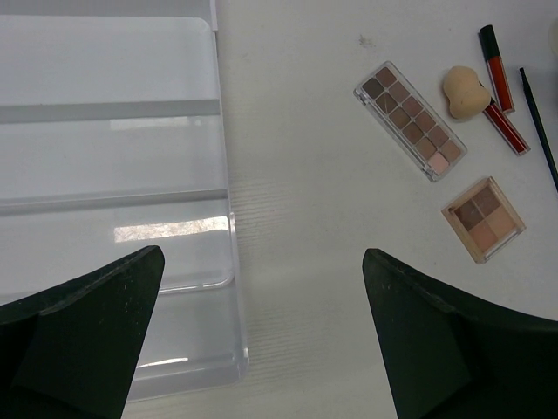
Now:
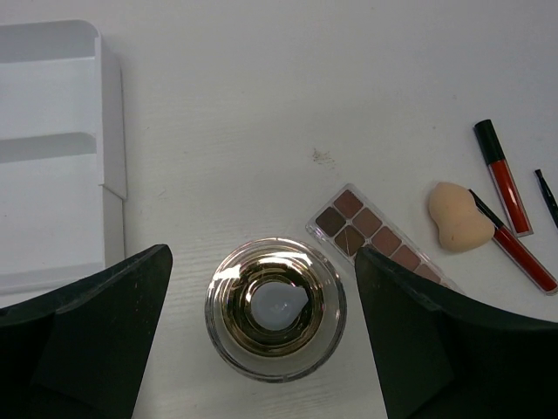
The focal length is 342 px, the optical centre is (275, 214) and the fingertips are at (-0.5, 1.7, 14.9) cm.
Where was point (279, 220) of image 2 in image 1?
[335, 85]
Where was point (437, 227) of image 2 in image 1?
[448, 100]
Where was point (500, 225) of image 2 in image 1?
[492, 102]
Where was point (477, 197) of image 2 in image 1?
[478, 79]
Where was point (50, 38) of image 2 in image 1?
out of view
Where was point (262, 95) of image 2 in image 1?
out of view
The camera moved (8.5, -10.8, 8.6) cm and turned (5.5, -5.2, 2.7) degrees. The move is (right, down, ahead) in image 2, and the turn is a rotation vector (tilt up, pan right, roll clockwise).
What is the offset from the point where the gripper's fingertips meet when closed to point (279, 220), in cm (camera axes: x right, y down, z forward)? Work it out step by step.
Same point in image 1: (335, 85)
Lens distortion: small
Corrected for the turn = (335, 85) rotated by (-5.5, 5.2, -2.7) degrees = (360, 116)
Shift in y = 116 - 220 = -104 px
Pixels from centre = 116 - 214 = -98 px
Depth = (focal length × move down - pixels from centre × move ahead) / shift = (342 × (-10.8) - (-98) × 8.6) / (-104) = (-3693.6 - (-842.8)) / (-104) = -2850.8 / (-104) = 27.4 cm
Right of the camera = (x - centre x) × depth / focal length = (279 - 275) × 27.4 / 342 = 0.3 cm
Down from the camera = (y - centre y) × depth / focal length = (220 - 214) × 27.4 / 342 = 0.5 cm
From the fingertips = (right, down, depth) - fingertips = (0.3, 0.5, 27.4) - (-0.5, 1.7, 14.9) = (0.8, -1.2, 12.5) cm
Between the fingers? no
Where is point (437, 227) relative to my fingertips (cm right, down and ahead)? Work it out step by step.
Same point in image 1: (448, 100)
Lens distortion: small
Corrected for the turn = (448, 100) rotated by (-5.5, 5.2, -2.7) degrees = (478, 122)
Shift in y = 122 - 227 = -105 px
Pixels from centre = 122 - 214 = -92 px
Depth = (focal length × move down - pixels from centre × move ahead) / shift = (342 × (-10.8) - (-92) × 8.6) / (-105) = (-3693.6 - (-791.2)) / (-105) = -2902.4 / (-105) = 27.6 cm
Right of the camera = (x - centre x) × depth / focal length = (437 - 275) × 27.6 / 342 = 13.1 cm
Down from the camera = (y - centre y) × depth / focal length = (227 - 214) × 27.6 / 342 = 1.0 cm
From the fingertips = (right, down, depth) - fingertips = (13.1, 1.0, 27.6) - (-0.5, 1.7, 14.9) = (13.6, -0.7, 12.7) cm
Between the fingers? no
